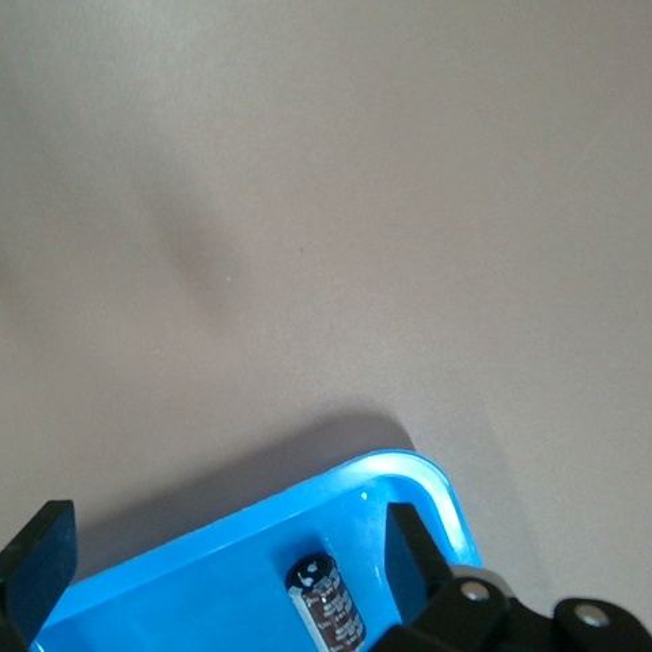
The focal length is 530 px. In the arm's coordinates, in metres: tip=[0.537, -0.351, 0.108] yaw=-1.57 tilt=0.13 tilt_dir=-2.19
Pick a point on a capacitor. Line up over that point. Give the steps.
Capacitor: pixel (318, 591)
Spot straight below the gripper: (220, 414)
Gap right in the picture ≈ 0.046 m
Gap up in the picture ≈ -0.086 m
Picture right, in the arm's axes = (cos(yaw), sin(yaw)) = (cos(-1.57), sin(-1.57)) = (0.001, -1.000)
Picture up, in the arm's axes = (-sin(yaw), cos(yaw)) = (1.000, 0.001)
Move = gap right × picture right + gap up × picture up = 0.046 × (0.001, -1.000) + (-0.086) × (1.000, 0.001) = (-0.086, -0.046) m
New position = tip + move = (0.537, -0.351) + (-0.086, -0.046) = (0.451, -0.397) m
Length of the move = √((-0.086)² + (-0.046)²) = 0.098 m
Lined up already (within 0.02 m)? 0.098 ≥ 0.02, so no
